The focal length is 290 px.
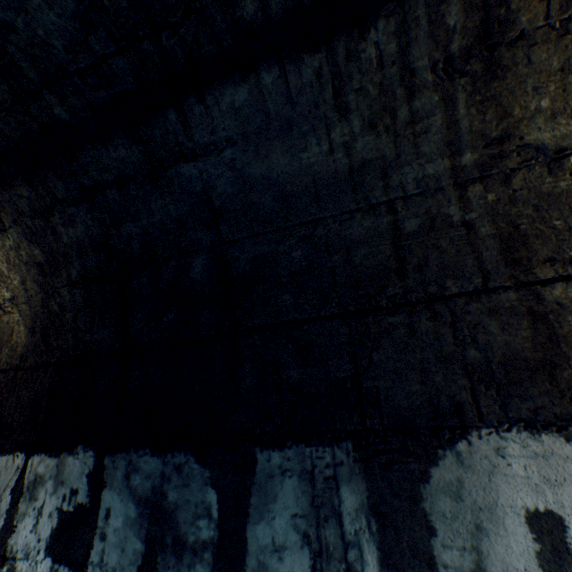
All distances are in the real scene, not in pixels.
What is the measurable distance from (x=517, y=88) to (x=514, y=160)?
18 centimetres

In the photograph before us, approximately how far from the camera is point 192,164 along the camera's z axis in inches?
39.9

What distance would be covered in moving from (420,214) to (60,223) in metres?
1.41

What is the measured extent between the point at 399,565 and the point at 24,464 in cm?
138

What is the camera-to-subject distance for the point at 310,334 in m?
0.91

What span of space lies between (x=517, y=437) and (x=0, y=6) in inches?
67.8

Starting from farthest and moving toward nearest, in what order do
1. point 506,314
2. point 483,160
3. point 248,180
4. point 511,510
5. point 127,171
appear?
point 127,171, point 248,180, point 483,160, point 506,314, point 511,510

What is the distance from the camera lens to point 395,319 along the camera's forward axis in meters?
0.83

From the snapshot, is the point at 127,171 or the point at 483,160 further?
the point at 127,171

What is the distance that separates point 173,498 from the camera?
88cm

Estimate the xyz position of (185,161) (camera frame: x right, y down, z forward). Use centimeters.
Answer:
(-36, -44, 101)

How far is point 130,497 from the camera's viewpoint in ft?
3.06

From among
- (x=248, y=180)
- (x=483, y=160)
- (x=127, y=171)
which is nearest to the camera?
(x=483, y=160)

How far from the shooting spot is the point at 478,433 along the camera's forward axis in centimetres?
69

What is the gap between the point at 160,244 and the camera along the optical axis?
3.68 ft

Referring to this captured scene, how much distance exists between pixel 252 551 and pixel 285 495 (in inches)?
6.4

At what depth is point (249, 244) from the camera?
1015 millimetres

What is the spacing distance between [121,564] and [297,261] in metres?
1.08

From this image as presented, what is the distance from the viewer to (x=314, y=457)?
2.60ft

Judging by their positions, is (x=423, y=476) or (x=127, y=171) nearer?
(x=423, y=476)

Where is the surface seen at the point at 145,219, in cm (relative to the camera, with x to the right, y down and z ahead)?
(-55, -26, 112)

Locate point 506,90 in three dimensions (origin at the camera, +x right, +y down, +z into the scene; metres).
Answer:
(0.59, -0.52, 0.76)
